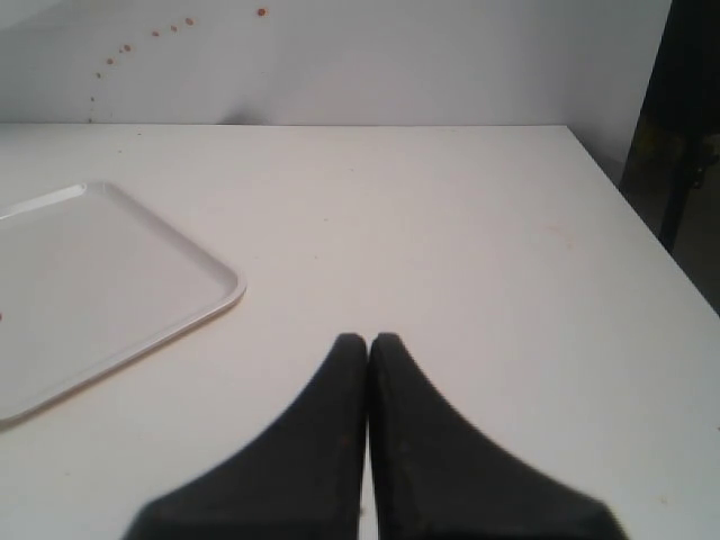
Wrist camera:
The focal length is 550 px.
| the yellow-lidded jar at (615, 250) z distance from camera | not in view |
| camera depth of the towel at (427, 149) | towel not visible |
| white tray in frame | yes |
